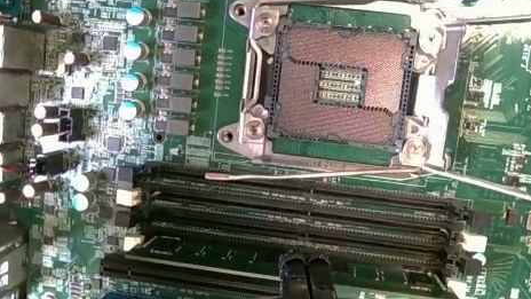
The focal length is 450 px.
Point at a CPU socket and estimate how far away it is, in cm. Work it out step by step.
Location: (338, 84)
Endpoints: (268, 78), (409, 92)
Span in pixels = √((409 − 268)² + (92 − 78)²) = 142 px
Physical span ≈ 6.1 cm
Distance = focal length × physical span ÷ span in pixels = 450 × 6.1 ÷ 142 = 19.3 cm
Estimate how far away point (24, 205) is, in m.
0.220
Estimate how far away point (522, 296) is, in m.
0.200
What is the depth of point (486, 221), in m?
0.181
